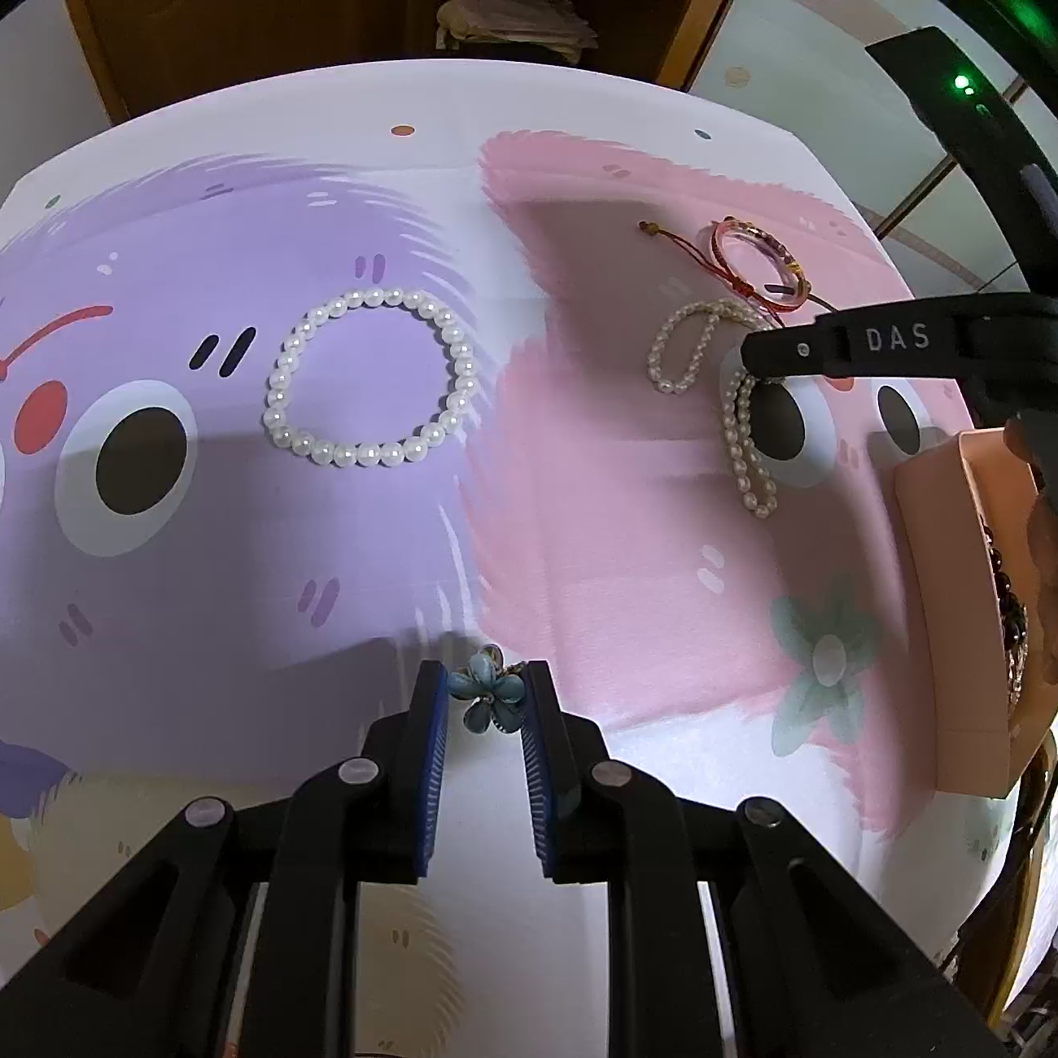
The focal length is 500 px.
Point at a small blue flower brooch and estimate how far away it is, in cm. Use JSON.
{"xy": [493, 692], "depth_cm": 12.2}
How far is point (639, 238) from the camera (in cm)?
19.2
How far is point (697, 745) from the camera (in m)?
0.15
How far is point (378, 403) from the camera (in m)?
0.16
